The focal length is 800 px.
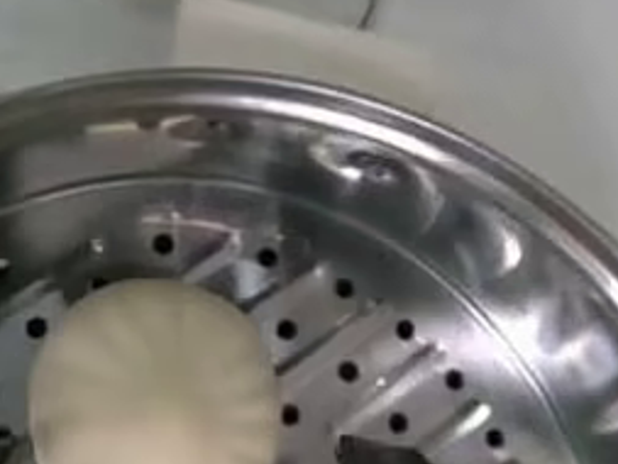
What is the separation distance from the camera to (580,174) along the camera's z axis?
486 mm

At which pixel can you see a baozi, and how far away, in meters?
(147, 404), 0.207 meters

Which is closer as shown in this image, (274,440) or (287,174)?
(274,440)

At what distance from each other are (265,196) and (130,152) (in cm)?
5.2

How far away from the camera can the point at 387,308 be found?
275mm

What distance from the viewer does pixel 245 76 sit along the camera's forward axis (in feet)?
0.709

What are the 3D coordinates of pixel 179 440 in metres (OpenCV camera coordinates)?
(-0.034, 0.055, 0.207)

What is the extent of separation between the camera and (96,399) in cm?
20.6

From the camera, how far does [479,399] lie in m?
0.276

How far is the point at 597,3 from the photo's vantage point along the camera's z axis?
51.6 cm

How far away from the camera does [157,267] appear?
0.860ft

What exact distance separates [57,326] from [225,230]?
2.77 inches

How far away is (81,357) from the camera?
8.28 inches

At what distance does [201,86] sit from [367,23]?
276 mm

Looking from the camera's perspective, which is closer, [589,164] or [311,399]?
[311,399]

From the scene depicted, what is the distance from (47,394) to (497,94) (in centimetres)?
34.6

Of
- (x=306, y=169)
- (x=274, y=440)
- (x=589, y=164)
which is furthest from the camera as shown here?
(x=589, y=164)

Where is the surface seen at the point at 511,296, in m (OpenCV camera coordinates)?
(0.060, 0.020, 0.259)
